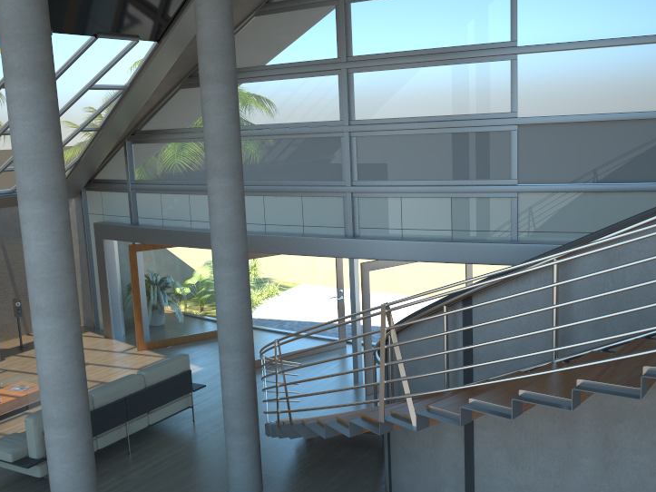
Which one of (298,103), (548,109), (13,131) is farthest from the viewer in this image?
(298,103)

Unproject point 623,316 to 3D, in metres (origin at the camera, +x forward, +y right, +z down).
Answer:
(5.36, 1.96, 0.47)

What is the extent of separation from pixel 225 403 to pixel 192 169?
6.11 metres

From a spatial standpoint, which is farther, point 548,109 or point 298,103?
point 298,103

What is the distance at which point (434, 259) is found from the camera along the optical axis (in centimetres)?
1116

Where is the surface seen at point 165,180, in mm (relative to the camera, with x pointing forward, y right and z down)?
(14236, -2876, -1163)

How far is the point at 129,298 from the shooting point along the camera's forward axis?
17297mm

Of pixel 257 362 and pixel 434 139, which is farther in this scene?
pixel 257 362

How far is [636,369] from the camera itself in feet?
14.7

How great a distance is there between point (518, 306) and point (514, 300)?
5 cm

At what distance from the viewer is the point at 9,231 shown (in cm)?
1582

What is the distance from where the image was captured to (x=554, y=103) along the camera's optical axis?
10.4 meters

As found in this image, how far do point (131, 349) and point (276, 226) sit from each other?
4133mm

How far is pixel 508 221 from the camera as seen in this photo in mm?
10908

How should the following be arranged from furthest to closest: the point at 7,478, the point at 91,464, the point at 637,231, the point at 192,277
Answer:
the point at 192,277, the point at 7,478, the point at 91,464, the point at 637,231

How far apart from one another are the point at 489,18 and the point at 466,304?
18.1 feet

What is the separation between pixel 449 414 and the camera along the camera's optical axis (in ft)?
16.4

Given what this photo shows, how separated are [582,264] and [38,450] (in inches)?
249

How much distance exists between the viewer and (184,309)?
15025 mm

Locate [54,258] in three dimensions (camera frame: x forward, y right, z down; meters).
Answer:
(6.26, -2.14, 0.10)

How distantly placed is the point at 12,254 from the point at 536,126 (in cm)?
1059

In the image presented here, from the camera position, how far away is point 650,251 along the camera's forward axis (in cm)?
520

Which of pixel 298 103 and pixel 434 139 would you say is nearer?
pixel 434 139
